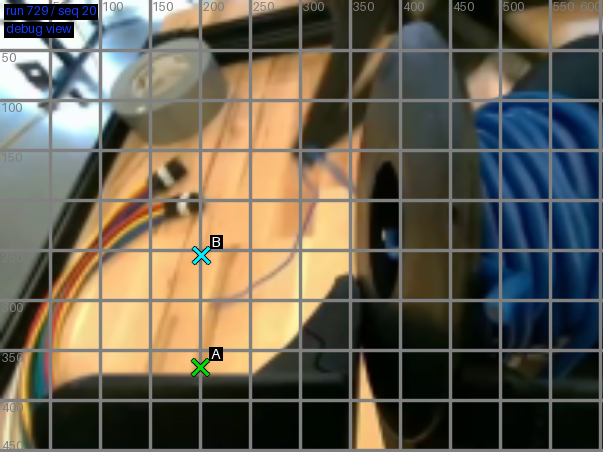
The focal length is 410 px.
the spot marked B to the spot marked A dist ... 10.6 cm
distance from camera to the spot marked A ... 32.3 cm
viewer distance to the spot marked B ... 38.6 cm
